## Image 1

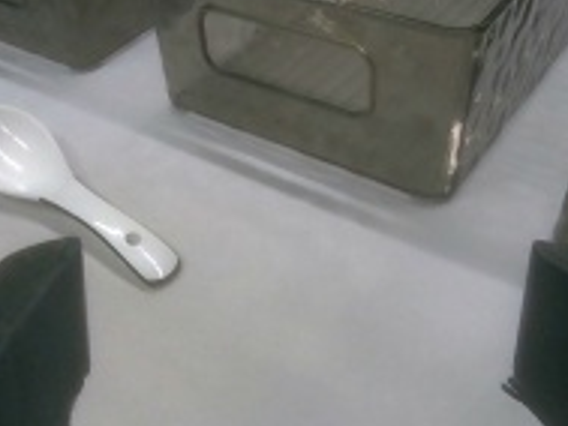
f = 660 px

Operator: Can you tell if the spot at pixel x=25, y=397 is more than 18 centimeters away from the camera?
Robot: No.
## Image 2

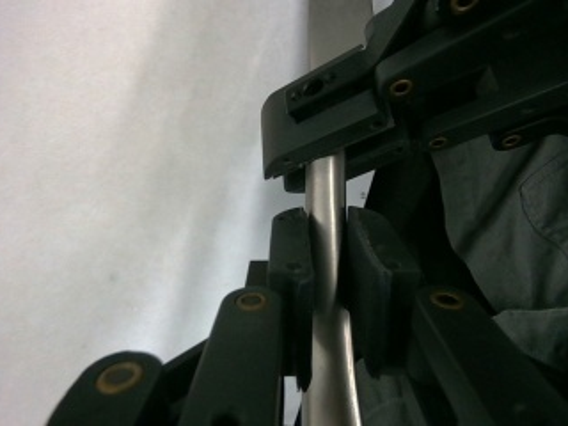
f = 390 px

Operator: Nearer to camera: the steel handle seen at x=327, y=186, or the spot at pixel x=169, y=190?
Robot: The steel handle seen at x=327, y=186.
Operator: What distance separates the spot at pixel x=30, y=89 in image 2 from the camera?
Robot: 13.4 centimeters.
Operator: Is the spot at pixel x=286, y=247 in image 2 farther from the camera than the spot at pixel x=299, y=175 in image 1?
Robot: No.
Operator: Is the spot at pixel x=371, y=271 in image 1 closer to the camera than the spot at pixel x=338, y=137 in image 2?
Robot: No.
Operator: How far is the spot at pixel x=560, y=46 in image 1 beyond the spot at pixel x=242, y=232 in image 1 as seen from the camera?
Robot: 7.7 centimeters.
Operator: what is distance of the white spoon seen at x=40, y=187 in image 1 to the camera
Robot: 28.0 centimeters.
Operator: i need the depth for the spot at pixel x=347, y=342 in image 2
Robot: 8.9 centimeters.
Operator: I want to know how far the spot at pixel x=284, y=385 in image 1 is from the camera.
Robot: 21.0 centimeters.
